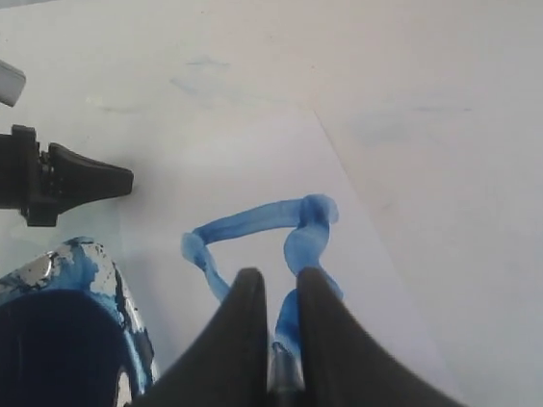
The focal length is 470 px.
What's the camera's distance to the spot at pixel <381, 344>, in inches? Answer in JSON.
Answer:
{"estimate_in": 13.5}
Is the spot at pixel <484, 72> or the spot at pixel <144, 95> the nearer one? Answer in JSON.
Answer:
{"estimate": "spot at pixel <484, 72>"}
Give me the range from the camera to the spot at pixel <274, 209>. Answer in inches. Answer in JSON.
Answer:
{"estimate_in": 16.5}
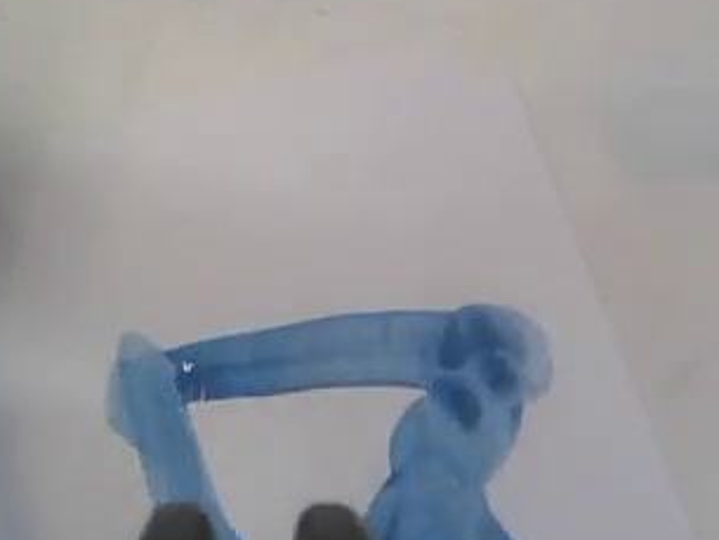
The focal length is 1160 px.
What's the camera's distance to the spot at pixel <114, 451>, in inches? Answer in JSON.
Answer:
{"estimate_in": 14.2}
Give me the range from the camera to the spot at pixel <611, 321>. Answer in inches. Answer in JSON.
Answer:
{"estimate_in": 14.7}
